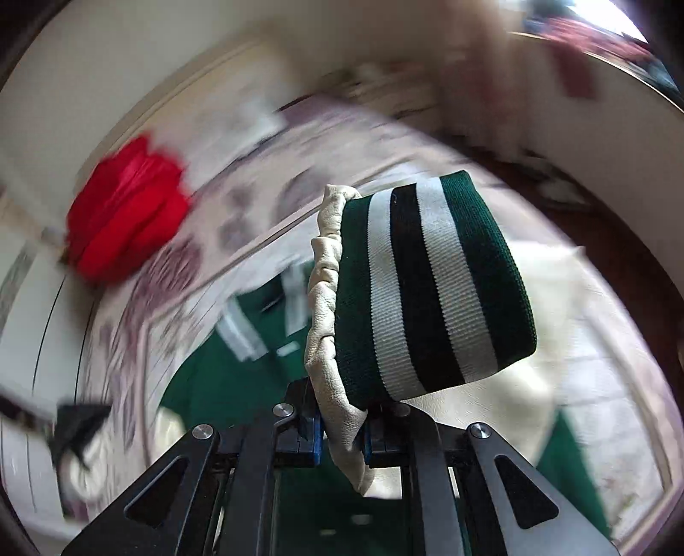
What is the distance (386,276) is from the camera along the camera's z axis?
0.081m

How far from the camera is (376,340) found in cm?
7.5

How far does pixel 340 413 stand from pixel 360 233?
0.200 feet

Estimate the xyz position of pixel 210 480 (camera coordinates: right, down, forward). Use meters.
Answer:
(-0.035, 0.051, 0.051)

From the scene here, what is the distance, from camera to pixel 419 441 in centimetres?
6.4

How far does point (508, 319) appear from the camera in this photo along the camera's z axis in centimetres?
6.1

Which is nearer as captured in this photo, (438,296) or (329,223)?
(438,296)

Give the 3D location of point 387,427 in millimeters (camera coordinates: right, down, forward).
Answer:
(16, 43, 75)

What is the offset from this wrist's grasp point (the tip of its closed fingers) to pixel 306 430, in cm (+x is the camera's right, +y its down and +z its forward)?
(-1.1, 0.6, -5.6)

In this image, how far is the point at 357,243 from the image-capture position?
9.2 centimetres

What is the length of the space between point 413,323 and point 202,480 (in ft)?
0.236

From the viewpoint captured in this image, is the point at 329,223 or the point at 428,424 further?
the point at 329,223

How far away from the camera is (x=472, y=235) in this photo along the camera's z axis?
0.228 feet

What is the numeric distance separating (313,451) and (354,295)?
0.050m

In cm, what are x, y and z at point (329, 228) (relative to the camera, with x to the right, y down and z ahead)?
(-0.3, -2.5, 10.1)

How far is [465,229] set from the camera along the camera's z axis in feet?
0.233

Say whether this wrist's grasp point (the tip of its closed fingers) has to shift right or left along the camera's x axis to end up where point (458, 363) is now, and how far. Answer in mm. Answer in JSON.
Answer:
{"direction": "right", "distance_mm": 33}

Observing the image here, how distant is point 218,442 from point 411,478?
55 mm

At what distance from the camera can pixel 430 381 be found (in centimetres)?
7.0

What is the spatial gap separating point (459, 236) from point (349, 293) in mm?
39

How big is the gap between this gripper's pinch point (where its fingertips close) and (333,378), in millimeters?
54

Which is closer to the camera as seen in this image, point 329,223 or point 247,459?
point 247,459

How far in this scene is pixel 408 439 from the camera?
0.067 m

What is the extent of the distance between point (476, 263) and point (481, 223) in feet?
0.047
